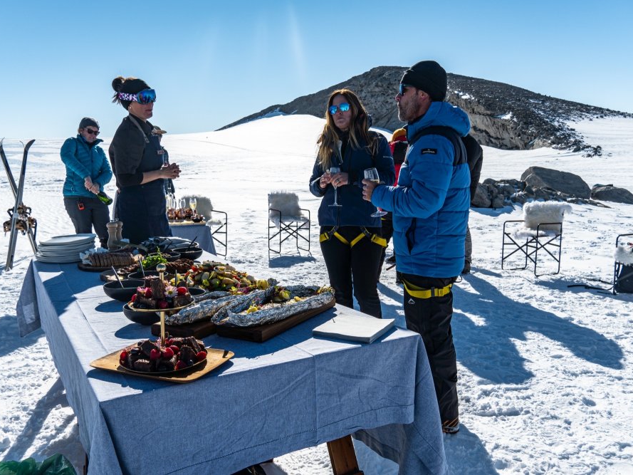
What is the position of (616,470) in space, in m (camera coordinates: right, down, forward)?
(1.58, 1.22, 2.87)

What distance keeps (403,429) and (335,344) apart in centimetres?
59

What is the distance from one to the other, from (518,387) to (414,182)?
2.02m

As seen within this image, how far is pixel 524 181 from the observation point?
1740 cm

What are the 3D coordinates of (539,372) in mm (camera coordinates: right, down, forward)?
(1724, 1041, 4223)

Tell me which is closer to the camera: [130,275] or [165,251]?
[130,275]

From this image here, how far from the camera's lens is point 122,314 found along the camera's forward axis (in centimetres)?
248

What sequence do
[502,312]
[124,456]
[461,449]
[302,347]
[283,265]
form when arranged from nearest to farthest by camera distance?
1. [124,456]
2. [302,347]
3. [461,449]
4. [502,312]
5. [283,265]

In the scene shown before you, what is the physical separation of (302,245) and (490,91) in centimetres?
5962

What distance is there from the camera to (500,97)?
58814 millimetres

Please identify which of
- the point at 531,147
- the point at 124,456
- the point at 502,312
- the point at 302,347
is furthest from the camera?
the point at 531,147

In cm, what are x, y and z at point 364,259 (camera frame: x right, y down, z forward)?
(32, 15, 367)

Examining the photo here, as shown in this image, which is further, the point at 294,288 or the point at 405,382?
the point at 294,288

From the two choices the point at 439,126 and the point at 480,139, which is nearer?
the point at 439,126

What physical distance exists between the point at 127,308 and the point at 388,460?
163cm

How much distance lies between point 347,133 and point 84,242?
2006 millimetres

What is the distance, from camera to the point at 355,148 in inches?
148

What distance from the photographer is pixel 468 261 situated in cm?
785

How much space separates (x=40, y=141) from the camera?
45.6 meters

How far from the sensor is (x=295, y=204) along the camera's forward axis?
30.9 ft

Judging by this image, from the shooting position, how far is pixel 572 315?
5.76 meters

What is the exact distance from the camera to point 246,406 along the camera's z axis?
178 cm

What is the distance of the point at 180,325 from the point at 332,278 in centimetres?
179
